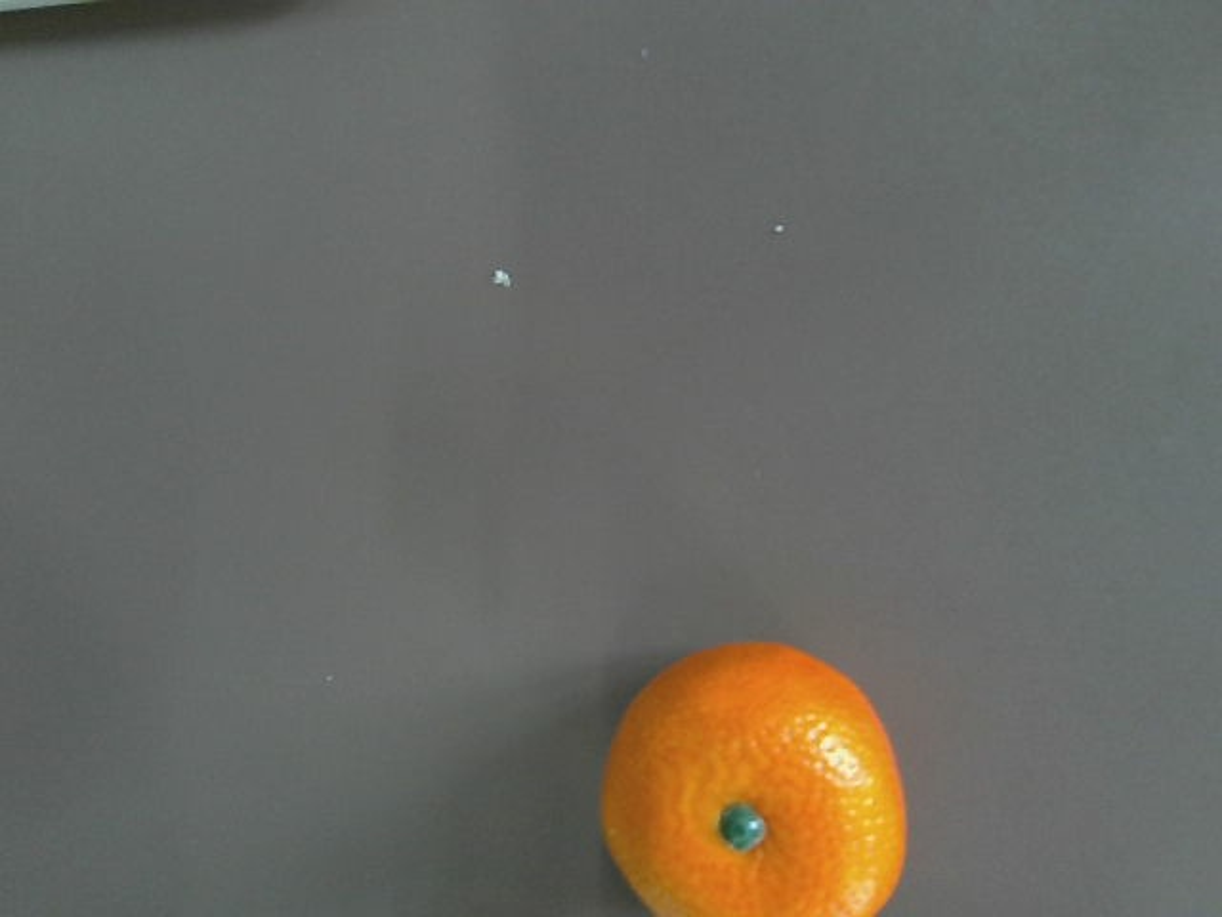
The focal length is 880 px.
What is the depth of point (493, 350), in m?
0.268
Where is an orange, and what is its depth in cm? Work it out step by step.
Position in the image: (753, 793)
Opposite edges: (604, 779), (900, 779)
Apparent span = 900 - 604 = 296 px
Real span ≈ 6.7 cm
Depth = focal length * real span / apparent span = 880 * 6.7 / 296 = 19.9 cm
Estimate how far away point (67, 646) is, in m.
0.299
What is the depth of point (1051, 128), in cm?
23.3
